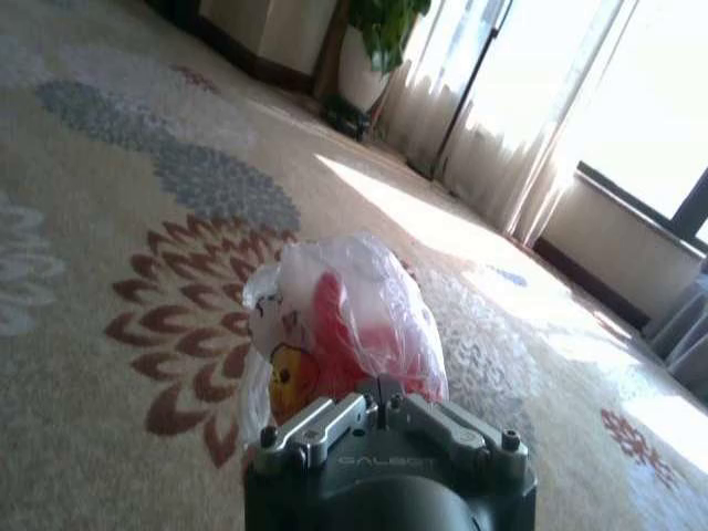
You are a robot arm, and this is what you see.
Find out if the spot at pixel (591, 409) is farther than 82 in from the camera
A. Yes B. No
B
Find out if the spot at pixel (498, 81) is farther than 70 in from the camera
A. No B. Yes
B
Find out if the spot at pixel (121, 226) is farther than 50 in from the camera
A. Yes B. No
B
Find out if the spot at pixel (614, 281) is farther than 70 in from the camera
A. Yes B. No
A
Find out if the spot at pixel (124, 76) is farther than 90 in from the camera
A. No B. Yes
A
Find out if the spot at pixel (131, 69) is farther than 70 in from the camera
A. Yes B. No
B
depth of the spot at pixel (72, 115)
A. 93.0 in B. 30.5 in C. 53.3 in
B
